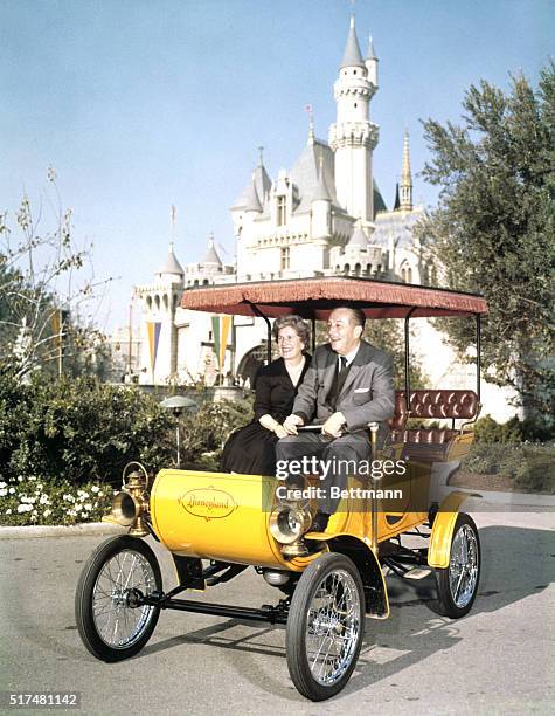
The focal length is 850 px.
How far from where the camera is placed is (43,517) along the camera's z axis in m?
9.12

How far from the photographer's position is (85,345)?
15.1m

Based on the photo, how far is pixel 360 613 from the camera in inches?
182

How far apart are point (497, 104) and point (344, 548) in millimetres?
14113

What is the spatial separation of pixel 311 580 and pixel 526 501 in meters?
9.53

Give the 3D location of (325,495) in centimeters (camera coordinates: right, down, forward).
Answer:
(27, 78, 484)

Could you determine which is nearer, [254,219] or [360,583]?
[360,583]

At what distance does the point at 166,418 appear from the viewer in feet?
38.8

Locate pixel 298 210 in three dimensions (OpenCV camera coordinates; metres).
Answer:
(1.63, -11.43, 65.81)

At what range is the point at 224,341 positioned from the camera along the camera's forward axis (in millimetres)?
37344

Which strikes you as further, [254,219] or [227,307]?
[254,219]

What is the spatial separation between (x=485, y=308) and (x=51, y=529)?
5169 millimetres

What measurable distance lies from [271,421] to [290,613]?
1506 millimetres

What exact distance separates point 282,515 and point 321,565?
0.34 metres

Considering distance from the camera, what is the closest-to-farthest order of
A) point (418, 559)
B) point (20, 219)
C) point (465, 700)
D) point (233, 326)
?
point (465, 700) < point (418, 559) < point (20, 219) < point (233, 326)

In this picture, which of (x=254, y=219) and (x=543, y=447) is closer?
(x=543, y=447)

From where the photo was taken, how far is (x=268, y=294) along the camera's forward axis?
5.55 meters

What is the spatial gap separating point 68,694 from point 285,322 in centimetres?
258

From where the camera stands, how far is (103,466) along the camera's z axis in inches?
438

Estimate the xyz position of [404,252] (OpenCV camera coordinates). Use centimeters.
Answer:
(869, -722, 5809)

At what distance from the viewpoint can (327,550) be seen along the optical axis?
4.81 m

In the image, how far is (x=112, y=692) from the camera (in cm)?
436

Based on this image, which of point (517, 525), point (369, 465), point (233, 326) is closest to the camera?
point (369, 465)
